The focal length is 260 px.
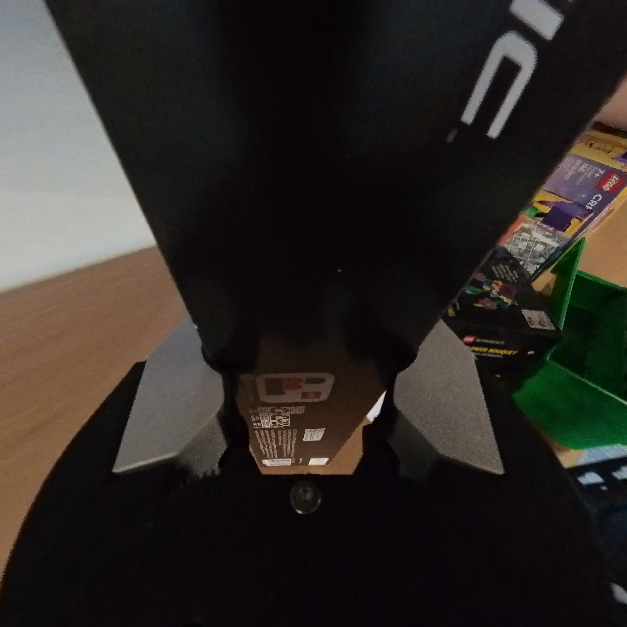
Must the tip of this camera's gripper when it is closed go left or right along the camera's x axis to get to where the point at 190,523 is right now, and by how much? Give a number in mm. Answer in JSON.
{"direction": "left", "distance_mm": 21}

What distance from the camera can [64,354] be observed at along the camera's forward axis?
32.1 centimetres

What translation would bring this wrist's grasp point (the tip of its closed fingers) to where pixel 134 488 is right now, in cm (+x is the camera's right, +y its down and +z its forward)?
(-3.7, 5.1, -9.7)

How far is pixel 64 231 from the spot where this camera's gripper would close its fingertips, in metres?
0.436

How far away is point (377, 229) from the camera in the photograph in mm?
51

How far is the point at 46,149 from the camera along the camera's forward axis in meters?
0.316

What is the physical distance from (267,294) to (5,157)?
1.487ft

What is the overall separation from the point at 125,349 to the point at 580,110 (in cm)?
40.7

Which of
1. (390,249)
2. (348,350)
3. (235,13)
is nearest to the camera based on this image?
(235,13)

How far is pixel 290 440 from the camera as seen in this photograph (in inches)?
5.44

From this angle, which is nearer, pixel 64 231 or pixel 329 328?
pixel 329 328

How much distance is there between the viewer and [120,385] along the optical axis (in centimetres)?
7.9

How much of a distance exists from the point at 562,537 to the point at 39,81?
1.651 feet

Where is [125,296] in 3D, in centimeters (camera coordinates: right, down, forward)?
(-27.5, -2.6, 38.4)

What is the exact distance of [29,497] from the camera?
0.765 ft

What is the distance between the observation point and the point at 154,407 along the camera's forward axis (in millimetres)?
72

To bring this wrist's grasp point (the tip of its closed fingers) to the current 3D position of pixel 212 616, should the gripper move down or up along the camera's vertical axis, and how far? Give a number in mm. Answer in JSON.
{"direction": "down", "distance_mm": 58}

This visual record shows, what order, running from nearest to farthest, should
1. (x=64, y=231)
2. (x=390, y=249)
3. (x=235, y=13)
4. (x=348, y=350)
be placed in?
1. (x=235, y=13)
2. (x=390, y=249)
3. (x=348, y=350)
4. (x=64, y=231)

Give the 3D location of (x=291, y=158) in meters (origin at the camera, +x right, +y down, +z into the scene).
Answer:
(-0.003, -0.024, 0.041)

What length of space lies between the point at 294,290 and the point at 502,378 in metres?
0.347

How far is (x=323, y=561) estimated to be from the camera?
42 millimetres

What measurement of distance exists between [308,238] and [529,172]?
0.127ft

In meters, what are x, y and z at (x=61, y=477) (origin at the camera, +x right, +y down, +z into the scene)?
(-0.055, 0.036, 0.057)

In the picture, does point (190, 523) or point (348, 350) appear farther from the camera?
point (348, 350)

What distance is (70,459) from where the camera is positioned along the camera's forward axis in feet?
0.198

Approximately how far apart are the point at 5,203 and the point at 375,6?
49.8 cm

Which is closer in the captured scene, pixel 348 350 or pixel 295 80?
pixel 295 80
